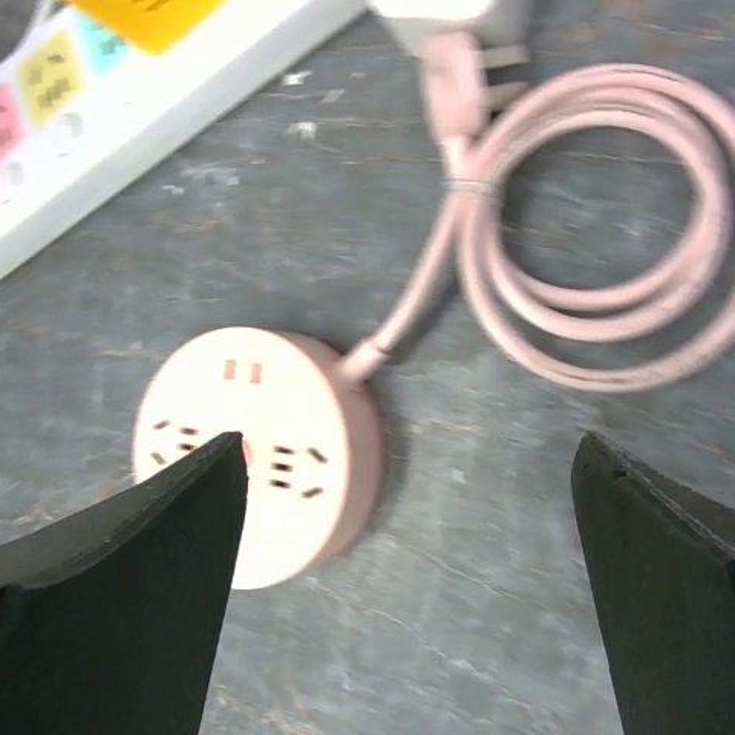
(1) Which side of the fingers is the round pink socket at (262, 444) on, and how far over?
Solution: Left: 5.6 centimeters
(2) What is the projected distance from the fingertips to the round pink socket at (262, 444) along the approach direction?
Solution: 5.3 centimeters
